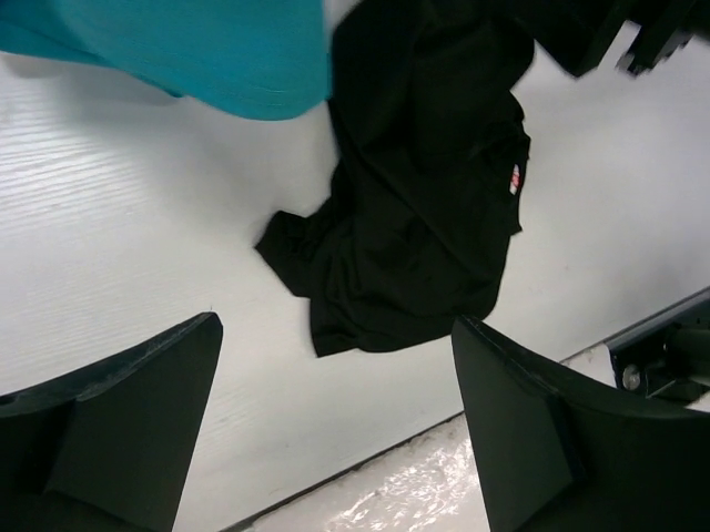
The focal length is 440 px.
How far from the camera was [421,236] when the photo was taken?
33.9 cm

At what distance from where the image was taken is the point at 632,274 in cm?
49.1

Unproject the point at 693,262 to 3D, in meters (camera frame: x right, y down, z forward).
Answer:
(0.424, -0.013, 0.529)

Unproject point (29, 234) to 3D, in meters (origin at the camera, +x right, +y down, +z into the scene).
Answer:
(-0.215, -0.026, 0.287)

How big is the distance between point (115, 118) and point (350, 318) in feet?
0.74

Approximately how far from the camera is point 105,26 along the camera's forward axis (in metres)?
0.14

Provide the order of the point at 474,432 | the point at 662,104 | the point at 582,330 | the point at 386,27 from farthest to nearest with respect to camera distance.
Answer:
the point at 662,104
the point at 582,330
the point at 386,27
the point at 474,432

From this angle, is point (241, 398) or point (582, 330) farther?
point (582, 330)

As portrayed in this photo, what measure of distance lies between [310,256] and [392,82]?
0.458 ft

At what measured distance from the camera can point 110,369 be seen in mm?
92

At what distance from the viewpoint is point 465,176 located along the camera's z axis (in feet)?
1.13

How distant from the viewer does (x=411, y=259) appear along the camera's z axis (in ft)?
1.13

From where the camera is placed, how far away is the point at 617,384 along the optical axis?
0.48 m

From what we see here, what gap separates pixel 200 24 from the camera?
143 millimetres

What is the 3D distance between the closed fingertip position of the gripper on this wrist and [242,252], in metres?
0.20

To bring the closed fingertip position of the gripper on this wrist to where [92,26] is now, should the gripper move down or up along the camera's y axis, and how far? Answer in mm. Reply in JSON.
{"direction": "up", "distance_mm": 99}

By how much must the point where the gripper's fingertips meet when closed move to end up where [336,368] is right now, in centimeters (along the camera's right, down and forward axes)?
(-0.6, 6.4, 21.7)

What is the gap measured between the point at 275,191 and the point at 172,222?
0.08 meters

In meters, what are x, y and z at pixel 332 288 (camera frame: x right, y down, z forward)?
(-0.014, 0.012, 0.339)

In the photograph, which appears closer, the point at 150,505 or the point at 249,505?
the point at 150,505

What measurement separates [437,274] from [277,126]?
176mm

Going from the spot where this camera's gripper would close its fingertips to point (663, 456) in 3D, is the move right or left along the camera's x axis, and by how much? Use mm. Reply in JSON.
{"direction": "right", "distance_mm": 43}

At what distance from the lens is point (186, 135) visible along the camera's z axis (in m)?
0.32

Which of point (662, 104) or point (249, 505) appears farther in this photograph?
point (662, 104)

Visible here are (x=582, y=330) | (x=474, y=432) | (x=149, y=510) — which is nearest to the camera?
(x=149, y=510)

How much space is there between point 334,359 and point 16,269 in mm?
236

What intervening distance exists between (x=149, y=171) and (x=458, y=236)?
24.1 cm
